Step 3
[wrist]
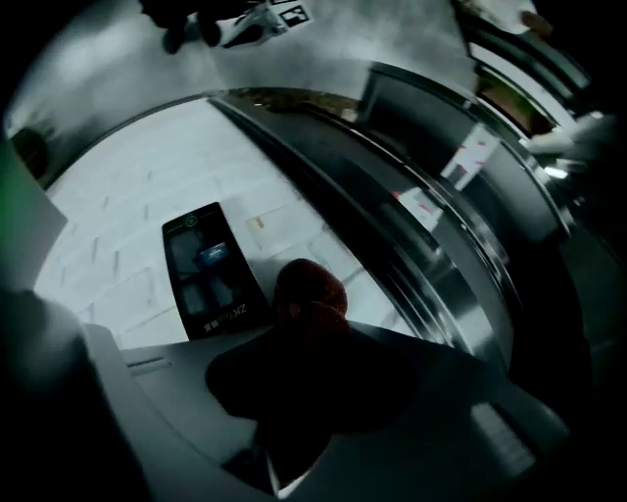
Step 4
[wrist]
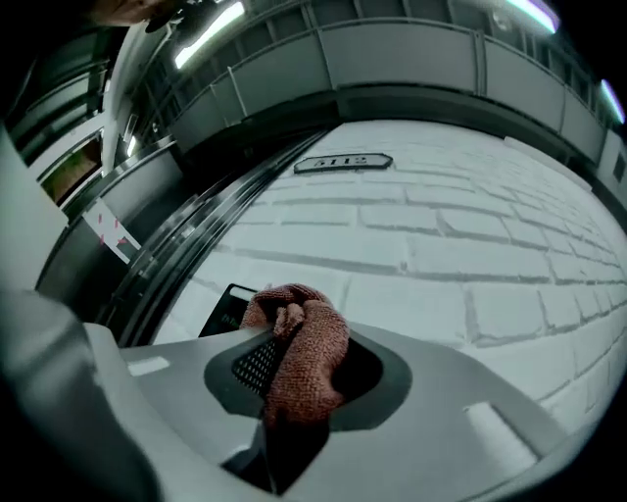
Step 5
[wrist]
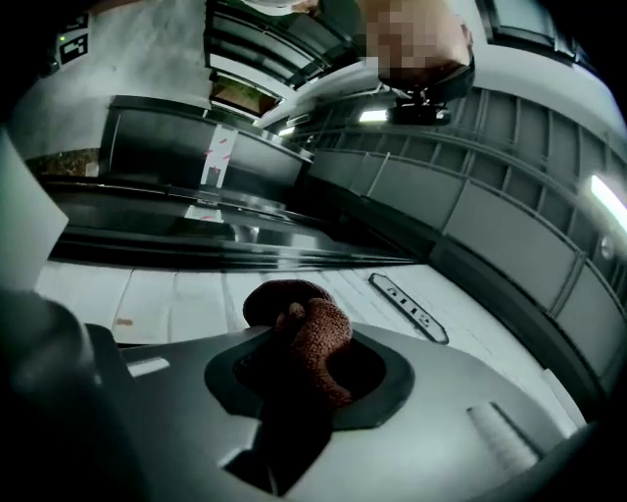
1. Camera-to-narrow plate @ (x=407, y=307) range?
0.33 m
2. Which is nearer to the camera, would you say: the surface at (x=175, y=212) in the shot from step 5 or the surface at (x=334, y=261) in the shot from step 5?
The surface at (x=334, y=261) in the shot from step 5
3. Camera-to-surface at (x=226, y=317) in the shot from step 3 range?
0.10 m
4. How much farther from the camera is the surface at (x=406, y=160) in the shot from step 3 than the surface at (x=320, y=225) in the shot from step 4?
0.60 m
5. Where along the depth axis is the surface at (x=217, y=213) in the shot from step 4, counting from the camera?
0.25 m
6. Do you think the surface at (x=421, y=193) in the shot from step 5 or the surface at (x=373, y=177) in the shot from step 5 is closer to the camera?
The surface at (x=421, y=193) in the shot from step 5
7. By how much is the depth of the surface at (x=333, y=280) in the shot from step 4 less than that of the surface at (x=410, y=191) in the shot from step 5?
1.32 m
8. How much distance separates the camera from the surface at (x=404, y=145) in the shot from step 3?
1.36 m
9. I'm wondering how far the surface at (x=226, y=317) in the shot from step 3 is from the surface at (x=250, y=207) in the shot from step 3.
0.14 m
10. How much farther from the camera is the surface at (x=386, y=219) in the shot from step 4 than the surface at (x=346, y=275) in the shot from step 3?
0.03 m
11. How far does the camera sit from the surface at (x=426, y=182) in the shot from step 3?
0.76 m
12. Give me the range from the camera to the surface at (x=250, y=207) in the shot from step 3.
0.19 m
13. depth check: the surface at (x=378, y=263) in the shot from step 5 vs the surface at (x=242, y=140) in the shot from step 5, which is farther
The surface at (x=242, y=140) in the shot from step 5
